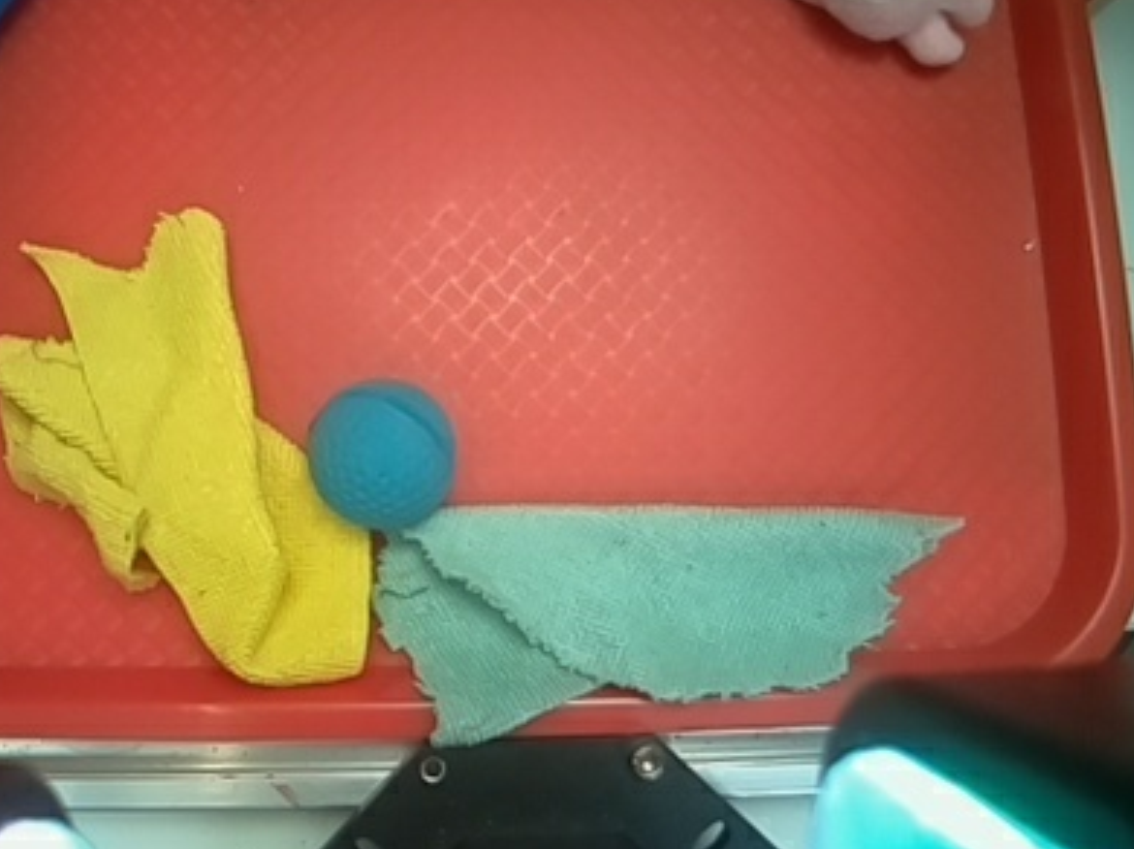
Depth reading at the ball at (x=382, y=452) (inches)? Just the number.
10.2

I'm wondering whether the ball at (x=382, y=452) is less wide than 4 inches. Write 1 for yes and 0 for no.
1

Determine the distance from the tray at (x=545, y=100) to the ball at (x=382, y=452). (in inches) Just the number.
5.0

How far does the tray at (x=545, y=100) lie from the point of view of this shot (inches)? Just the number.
11.9

